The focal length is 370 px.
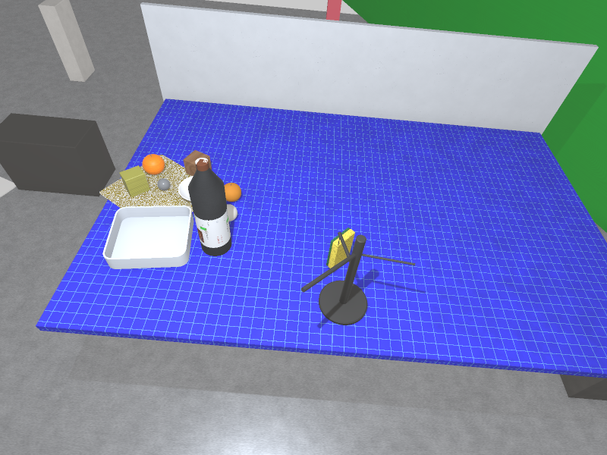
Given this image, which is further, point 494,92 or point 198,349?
point 198,349

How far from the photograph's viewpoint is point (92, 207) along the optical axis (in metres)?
2.379

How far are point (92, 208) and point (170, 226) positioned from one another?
1.564 m

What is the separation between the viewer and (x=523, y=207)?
1.293 metres

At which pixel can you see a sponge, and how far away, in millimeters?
(338, 250), 975 millimeters

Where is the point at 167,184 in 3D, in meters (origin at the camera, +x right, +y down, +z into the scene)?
(-0.443, -0.139, 1.210)

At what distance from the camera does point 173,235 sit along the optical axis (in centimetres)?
110.8

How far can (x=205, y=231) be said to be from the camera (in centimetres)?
99.2

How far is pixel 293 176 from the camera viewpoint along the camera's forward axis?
1.320m

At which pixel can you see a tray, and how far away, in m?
(149, 237), 1.097 m

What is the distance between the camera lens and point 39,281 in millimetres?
2009

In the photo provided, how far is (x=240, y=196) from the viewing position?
120.8 centimetres

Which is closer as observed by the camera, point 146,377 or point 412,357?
point 412,357

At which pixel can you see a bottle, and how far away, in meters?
(210, 209), 0.928 meters

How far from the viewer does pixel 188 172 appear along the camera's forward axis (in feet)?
4.204

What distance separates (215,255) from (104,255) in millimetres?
288

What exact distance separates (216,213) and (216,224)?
0.042 metres

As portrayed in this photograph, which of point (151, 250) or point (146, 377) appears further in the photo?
point (146, 377)

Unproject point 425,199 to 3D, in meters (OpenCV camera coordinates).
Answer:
(0.421, -0.098, 1.288)

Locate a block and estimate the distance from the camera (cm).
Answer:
(134, 181), 116.9 cm

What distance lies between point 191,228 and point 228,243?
0.134m
